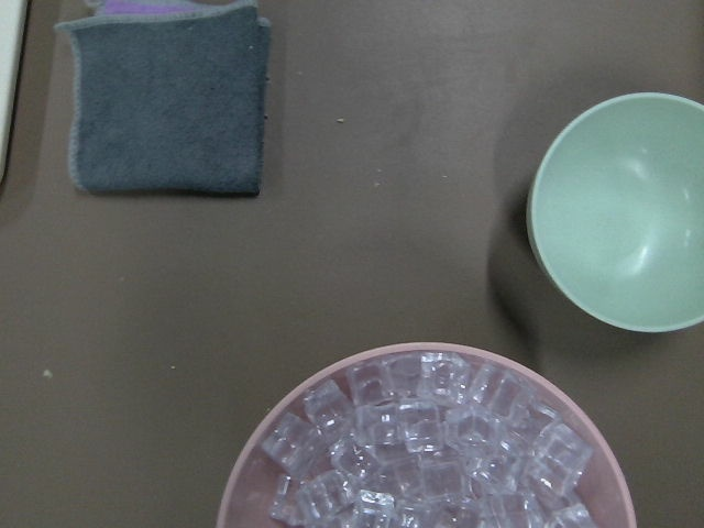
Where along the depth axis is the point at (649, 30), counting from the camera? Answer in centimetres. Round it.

About 35 cm.

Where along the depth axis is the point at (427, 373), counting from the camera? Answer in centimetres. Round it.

About 27 cm.

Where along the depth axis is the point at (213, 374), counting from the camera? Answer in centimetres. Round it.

About 34 cm.

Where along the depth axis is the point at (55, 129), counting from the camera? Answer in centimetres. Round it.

About 34 cm.

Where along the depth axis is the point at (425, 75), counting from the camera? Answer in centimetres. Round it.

About 35 cm.

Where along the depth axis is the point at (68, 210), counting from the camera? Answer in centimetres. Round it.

About 34 cm.

